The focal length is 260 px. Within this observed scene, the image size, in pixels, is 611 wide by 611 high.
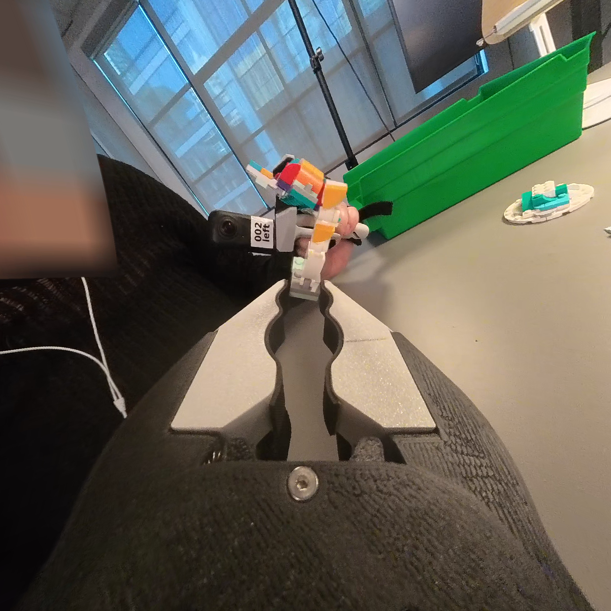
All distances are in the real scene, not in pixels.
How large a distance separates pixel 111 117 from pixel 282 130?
1806mm

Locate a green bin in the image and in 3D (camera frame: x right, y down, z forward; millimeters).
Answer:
[463, 158], at (206, -192, 335)

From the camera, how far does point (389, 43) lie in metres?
2.147

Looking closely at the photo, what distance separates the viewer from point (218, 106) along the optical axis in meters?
2.595

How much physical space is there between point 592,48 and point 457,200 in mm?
1466

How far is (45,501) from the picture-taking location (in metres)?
0.178

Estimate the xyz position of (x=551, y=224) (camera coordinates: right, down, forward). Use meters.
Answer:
(0.218, -0.072, 0.228)

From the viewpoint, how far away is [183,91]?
257.0 centimetres

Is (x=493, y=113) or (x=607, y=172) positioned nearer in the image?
(x=607, y=172)

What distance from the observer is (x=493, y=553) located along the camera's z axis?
4.1 centimetres

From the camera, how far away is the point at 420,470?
0.056 m

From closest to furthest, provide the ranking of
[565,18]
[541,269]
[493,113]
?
[541,269] < [493,113] < [565,18]

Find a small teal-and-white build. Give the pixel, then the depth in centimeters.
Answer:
(549, 202), 23.7 centimeters

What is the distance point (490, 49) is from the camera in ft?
6.667

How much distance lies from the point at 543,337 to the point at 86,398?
1.085 ft

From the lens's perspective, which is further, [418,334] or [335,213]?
[418,334]

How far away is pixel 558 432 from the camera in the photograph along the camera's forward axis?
116 mm

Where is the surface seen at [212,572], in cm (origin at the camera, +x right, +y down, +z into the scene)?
(-1.4, 4.2, 4.0)

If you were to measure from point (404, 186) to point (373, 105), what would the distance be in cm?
266.6
